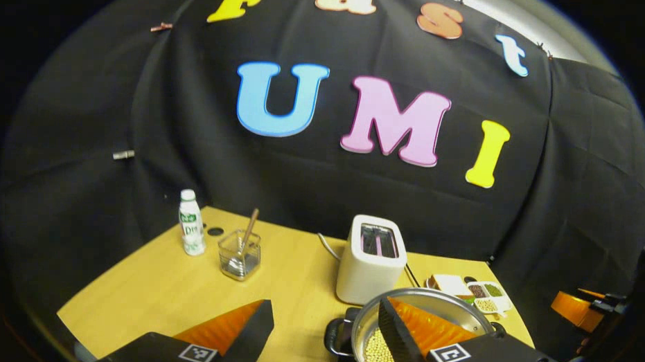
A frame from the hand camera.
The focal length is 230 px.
Query: Need depth of the point at (150,163) from the camera. (Unit: cm)
Result: 81.6 cm
Query: What's the depth of the point at (410,118) in this frame? (Unit: cm)
Result: 71.6 cm
Query: Tell me whether the point at (285,247) is closer to the camera than the point at (305,174).
Result: yes
Query: I'd like the distance from the camera to the point at (412,214). (Unit: cm)
Result: 81.8 cm
Query: How far from the camera would you say the point at (456,203) is? (Unit: cm)
Result: 77.9 cm
Query: Between the point at (285,247) and the point at (412,214), what's the distance? (Unit: cm)
Result: 50.1 cm
